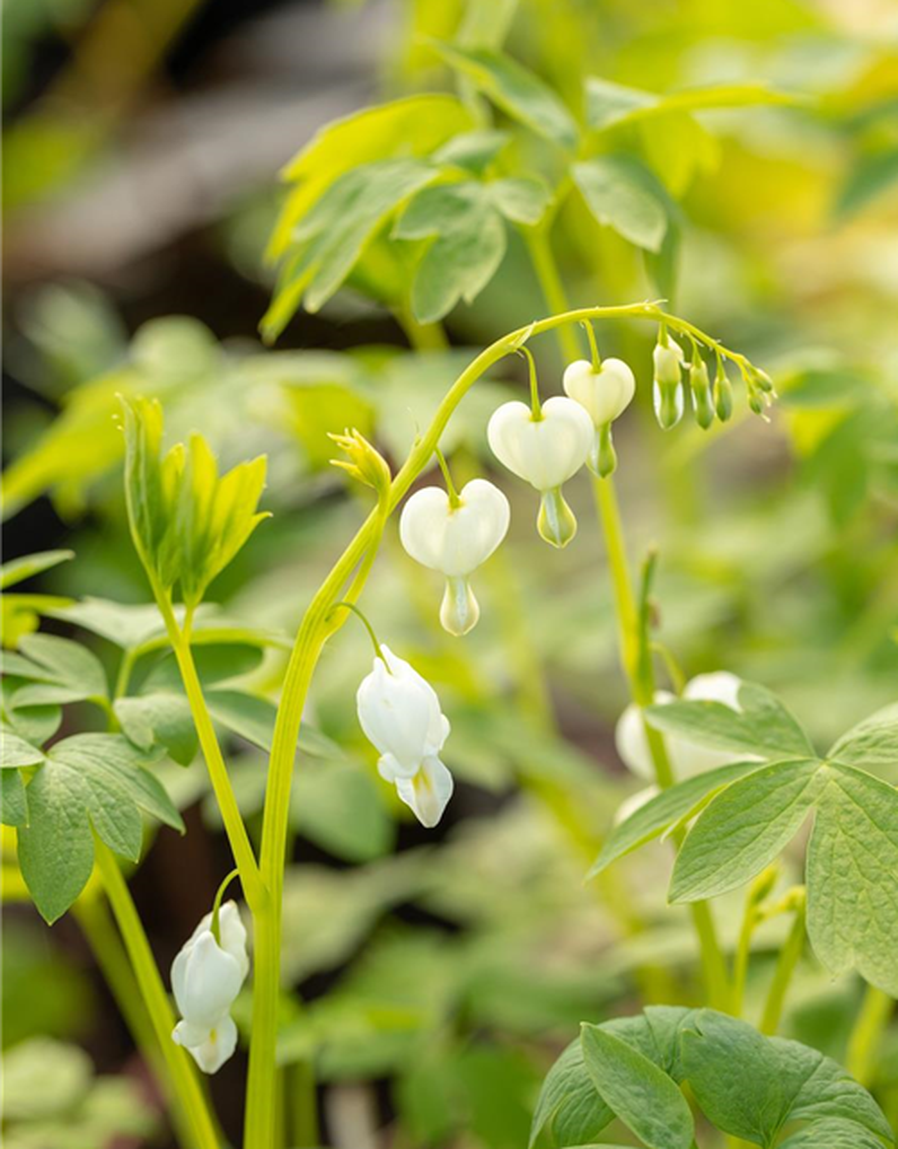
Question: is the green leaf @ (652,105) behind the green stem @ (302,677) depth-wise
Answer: Yes.

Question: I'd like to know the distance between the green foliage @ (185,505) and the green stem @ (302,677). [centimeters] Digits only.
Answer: 3

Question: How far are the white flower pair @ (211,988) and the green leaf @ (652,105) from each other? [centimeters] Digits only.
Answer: 19

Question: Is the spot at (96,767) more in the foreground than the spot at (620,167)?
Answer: Yes.

